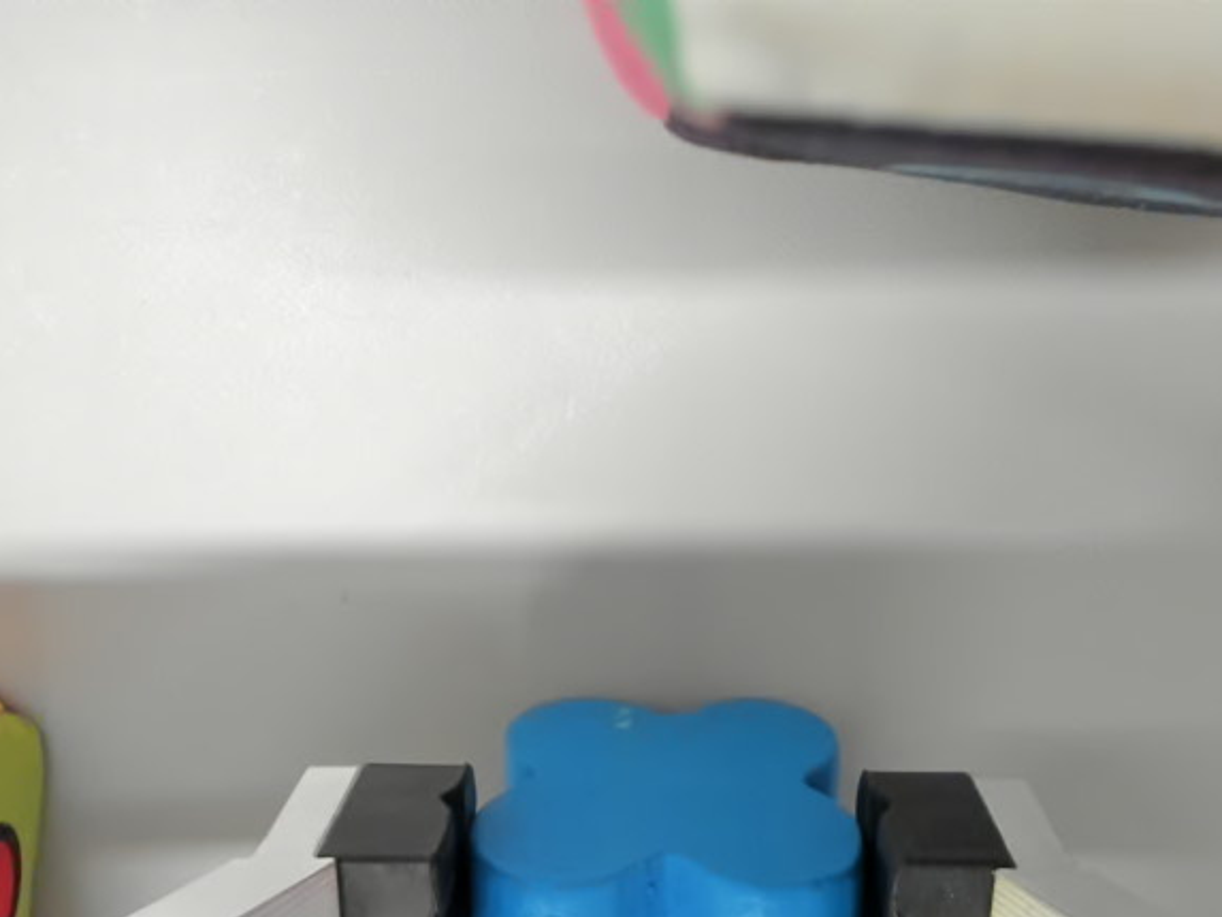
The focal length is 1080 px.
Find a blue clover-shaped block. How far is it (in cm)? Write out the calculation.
Position in the image: (666, 858)
Endpoints: (476, 862), (858, 862)
Apparent size = 858 - 476 = 382 px
Actual size ≈ 3.4 cm
Depth = focal length · actual size / apparent size = 1080 · 3.4 / 382 = 9.6 cm
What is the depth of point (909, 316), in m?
0.116
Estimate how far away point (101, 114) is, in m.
0.112
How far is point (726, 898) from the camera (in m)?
0.094
